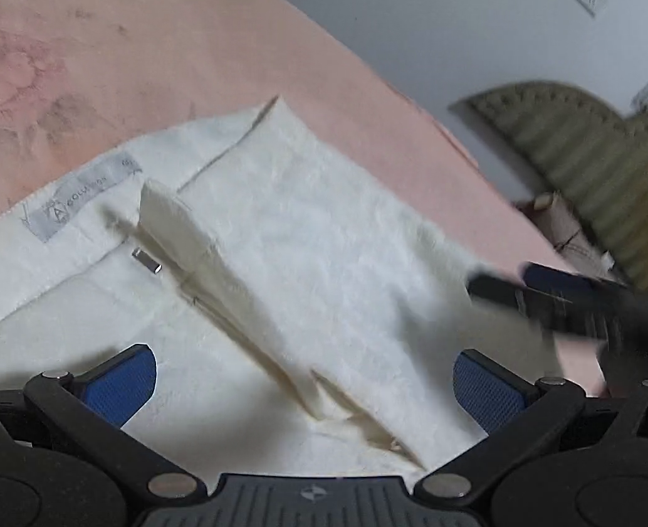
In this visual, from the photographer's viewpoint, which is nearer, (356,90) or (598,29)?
(356,90)

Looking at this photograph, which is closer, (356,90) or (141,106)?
(141,106)

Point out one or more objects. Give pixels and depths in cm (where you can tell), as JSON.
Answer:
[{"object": "grey sewn label", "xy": [86, 199], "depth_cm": 18.4}, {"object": "small metal clasp", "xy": [146, 260], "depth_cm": 18.8}, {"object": "cream-white textured fabric pants", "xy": [255, 259]}]

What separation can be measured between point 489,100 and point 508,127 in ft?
0.339

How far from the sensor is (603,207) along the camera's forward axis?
135.0cm

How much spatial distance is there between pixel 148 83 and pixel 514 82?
4.345 ft

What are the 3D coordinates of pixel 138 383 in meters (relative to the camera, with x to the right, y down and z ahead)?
(-0.053, 0.035, 0.125)

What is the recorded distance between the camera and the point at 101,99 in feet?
0.790

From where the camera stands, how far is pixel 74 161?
0.203 m

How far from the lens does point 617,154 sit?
49.63 inches

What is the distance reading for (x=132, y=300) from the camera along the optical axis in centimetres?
17.1

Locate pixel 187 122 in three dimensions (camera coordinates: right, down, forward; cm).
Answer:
(-8.8, -9.0, 28.3)

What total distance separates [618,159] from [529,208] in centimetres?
36.6

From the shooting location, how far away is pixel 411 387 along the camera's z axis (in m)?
0.237

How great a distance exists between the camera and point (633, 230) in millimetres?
1340

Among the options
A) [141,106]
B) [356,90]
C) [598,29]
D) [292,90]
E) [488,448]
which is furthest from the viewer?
[598,29]

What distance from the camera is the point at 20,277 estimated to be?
0.467 ft

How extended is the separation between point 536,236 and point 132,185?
68.2 cm
